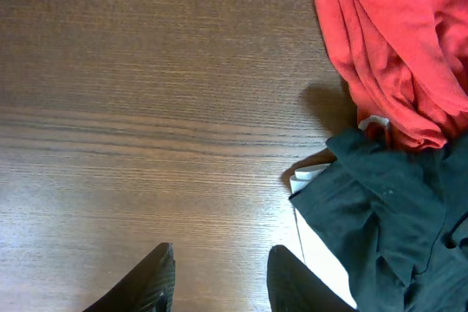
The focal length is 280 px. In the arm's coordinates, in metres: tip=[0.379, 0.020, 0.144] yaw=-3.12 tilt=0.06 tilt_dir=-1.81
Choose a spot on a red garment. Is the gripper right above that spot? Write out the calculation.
Red garment: at (414, 48)
Going straight down, the gripper lands at: (218, 129)
Gap right in the image ≈ 0.132 m
Gap up in the image ≈ 0.067 m
Image right, in the arm's axes = (cos(yaw), sin(yaw)) = (cos(-3.12), sin(-3.12)) = (-1.000, -0.022)
Image up, in the arm's axes = (-sin(yaw), cos(yaw)) = (0.022, -1.000)
Move = gap right · image right + gap up · image up = 0.132 · (-1.000, -0.022) + 0.067 · (0.022, -1.000) = (-0.131, -0.070) m
Goal = tip + move = (0.379, 0.020) + (-0.131, -0.070) = (0.248, -0.050) m
Distance to move = √((-0.131)² + (-0.070)²) = 0.149 m
Lined up (within 0.02 m)? 0.149 ≥ 0.02, so no
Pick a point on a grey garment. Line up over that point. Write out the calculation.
Grey garment: at (399, 208)
Going straight down, the gripper lands at: (218, 129)
Gap right in the image ≈ 0.140 m
Gap up in the image ≈ -0.049 m
Image right, in the arm's axes = (cos(yaw), sin(yaw)) = (cos(-3.12), sin(-3.12)) = (-1.000, -0.022)
Image up, in the arm's axes = (-sin(yaw), cos(yaw)) = (0.022, -1.000)
Move = gap right · image right + gap up · image up = 0.140 · (-1.000, -0.022) + (-0.049) · (0.022, -1.000) = (-0.141, 0.046) m
Goal = tip + move = (0.379, 0.020) + (-0.141, 0.046) = (0.238, 0.066) m
Distance to move = √((-0.141)² + 0.046²) = 0.148 m
Already lined up (within 0.02 m)? 0.148 ≥ 0.02, so no
